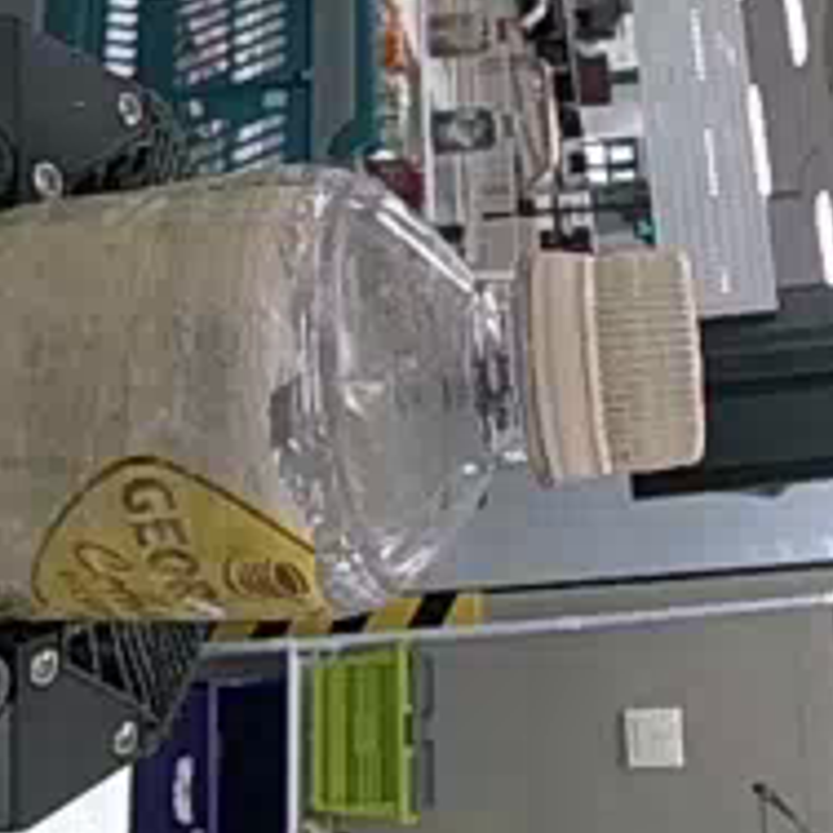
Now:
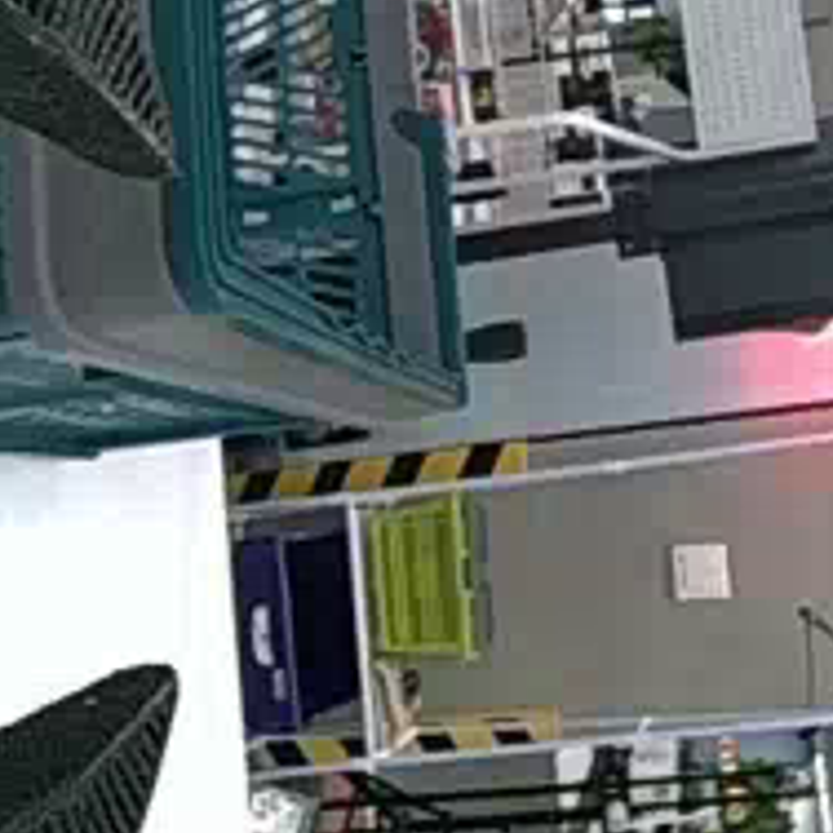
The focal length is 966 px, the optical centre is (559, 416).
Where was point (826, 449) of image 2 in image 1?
[786, 614]
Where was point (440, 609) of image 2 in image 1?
[378, 767]
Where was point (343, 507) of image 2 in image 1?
[285, 653]
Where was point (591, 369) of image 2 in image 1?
[551, 521]
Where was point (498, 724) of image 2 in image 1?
out of view
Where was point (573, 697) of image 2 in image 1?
out of view
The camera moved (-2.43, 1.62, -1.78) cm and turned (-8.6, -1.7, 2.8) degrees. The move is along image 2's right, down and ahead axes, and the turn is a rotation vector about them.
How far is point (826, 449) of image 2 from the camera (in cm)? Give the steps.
Same point in image 1: (786, 614)
Lens distortion: small
Without the rotation = (786, 614) rotated by (8.6, 1.7, -2.8) degrees = (818, 455)
Parallax in x = 818 - 826 = -8 px, too small to triangulate
Depth by eye ≈ 222.8 cm
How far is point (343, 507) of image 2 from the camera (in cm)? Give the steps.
Same point in image 1: (285, 653)
Lens distortion: small
Without the rotation = (285, 653) rotated by (8.6, 1.7, -2.8) degrees = (330, 514)
Parallax in x = 330 - 343 = -13 px
Pixels from centre = 330 - 559 = -229 px
Depth = (focal length × move right - pixels from centre × move ahead) / parallax = (966 × (-2.43) - (-229) × (-1.78)) / (-13) = (-2347.38 - 407.62) / (-13) = -2755 / (-13) = 211.9 cm
